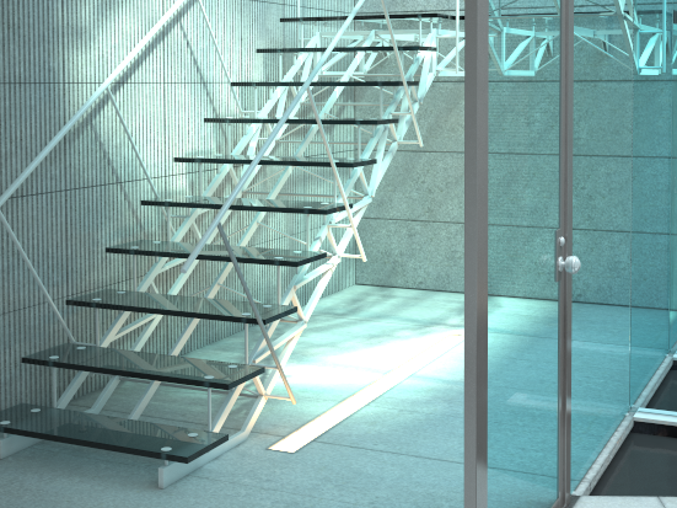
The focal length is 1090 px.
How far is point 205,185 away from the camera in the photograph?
16.4 feet

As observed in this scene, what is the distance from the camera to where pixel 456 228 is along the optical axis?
20.5 ft

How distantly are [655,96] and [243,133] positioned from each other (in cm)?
214

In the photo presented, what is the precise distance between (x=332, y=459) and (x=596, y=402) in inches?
34.1

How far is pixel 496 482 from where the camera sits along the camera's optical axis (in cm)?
258

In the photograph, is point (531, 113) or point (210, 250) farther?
point (210, 250)

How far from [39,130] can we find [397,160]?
2.78 metres

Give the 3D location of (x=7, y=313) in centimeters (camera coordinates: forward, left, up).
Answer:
(391, 117, -20)

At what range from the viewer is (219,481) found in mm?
3413

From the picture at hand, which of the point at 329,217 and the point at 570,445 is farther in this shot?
the point at 329,217

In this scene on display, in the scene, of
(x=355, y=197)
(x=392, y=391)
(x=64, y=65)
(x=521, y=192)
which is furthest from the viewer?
(x=355, y=197)

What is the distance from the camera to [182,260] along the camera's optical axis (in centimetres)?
449

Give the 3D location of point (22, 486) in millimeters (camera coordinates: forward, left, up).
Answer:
(3387, 951, -694)

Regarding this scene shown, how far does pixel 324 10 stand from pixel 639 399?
295 centimetres

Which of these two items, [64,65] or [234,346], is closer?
[64,65]

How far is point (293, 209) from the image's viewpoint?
13.4 feet

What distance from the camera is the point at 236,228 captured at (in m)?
5.28

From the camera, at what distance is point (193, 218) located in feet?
14.9

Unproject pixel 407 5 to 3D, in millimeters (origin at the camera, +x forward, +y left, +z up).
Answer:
(6179, -398, 1431)

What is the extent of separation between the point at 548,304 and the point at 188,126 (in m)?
2.38

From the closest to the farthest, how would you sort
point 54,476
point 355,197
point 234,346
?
1. point 54,476
2. point 355,197
3. point 234,346

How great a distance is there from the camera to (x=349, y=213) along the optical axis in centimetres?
416

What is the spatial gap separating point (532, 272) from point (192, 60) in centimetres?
252
